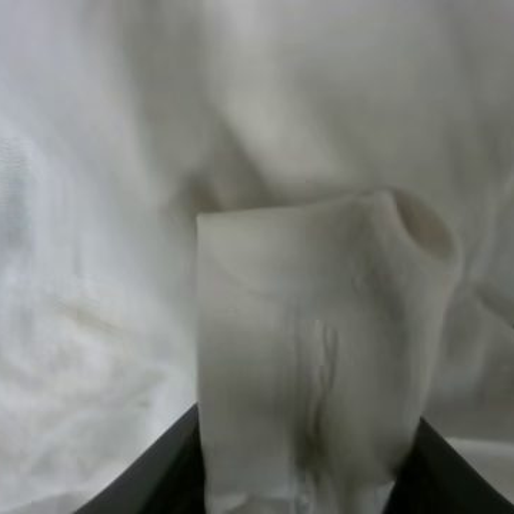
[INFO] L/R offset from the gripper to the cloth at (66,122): 1.6 in left
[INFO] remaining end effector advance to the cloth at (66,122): 0.4 in
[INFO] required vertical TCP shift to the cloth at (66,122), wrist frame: 2.3 in up
